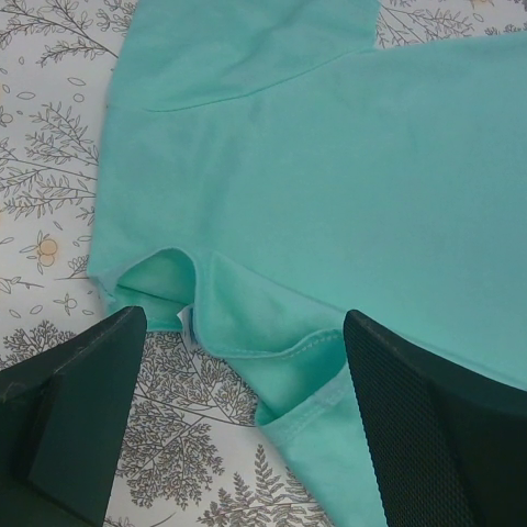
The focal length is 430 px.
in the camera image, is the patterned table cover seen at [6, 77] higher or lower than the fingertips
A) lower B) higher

B)

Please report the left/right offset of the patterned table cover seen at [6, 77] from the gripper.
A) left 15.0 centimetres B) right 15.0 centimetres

A)

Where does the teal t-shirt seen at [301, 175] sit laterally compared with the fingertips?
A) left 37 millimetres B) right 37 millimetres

B)

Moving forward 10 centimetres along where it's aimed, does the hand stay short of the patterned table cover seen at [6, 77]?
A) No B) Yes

B)

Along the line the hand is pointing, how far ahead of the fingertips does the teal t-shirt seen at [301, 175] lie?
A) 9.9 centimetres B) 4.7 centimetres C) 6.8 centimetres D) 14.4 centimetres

D)

